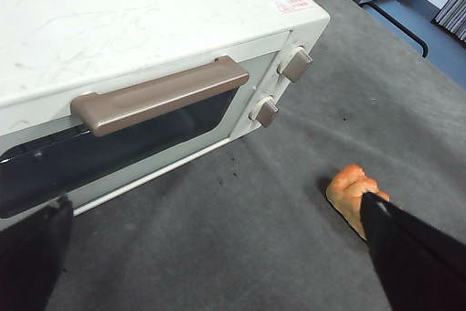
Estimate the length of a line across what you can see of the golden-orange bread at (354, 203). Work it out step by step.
Real size ≈ 6.0 cm
Edge pixels: (342, 216), (377, 183)
Size in the image = √((377 - 342)² + (216 - 183)²) = 48 px
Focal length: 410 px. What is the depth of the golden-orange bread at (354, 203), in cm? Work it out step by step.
Distance from the camera = focal length · real size / size in the image = 410 · 6.0 / 48 = 51.2 cm
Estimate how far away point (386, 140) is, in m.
0.657
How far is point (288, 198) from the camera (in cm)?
50.7
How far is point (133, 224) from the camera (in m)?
0.414
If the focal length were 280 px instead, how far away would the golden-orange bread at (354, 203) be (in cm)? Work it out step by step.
Distance from the camera = focal length · real size / size in the image = 280 · 6.0 / 48 = 35.0 cm
